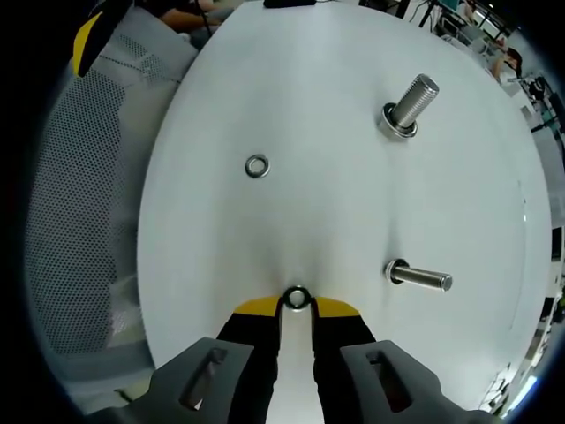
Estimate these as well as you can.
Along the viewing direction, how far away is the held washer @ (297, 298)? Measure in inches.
4.7
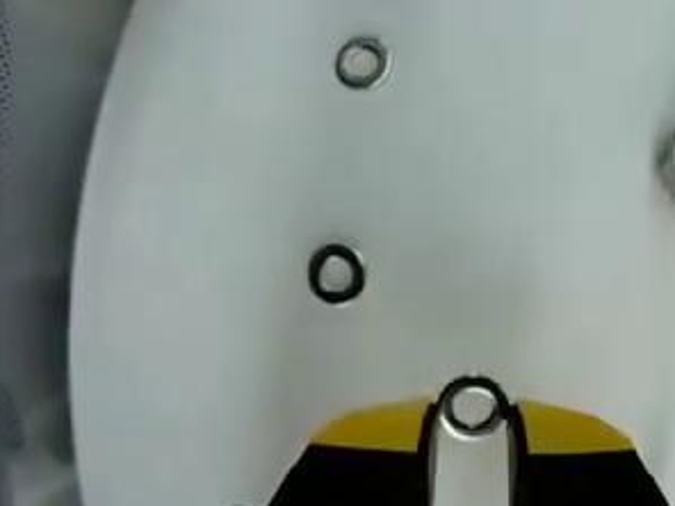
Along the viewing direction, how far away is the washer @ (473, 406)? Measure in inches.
5.0
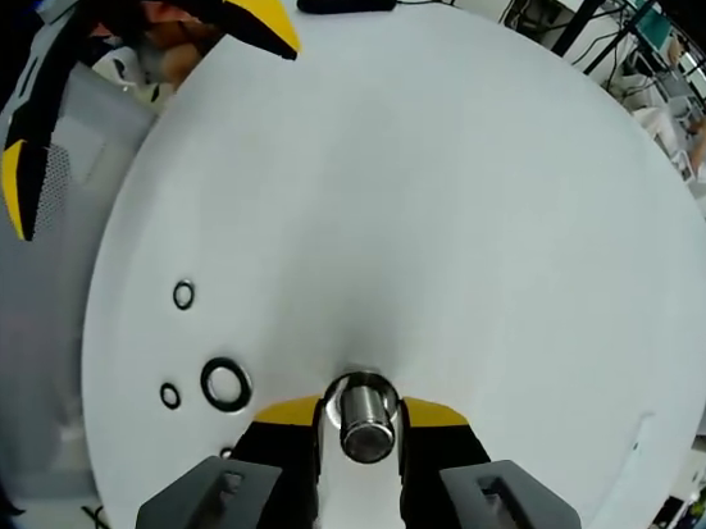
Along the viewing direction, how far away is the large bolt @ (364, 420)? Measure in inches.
3.1
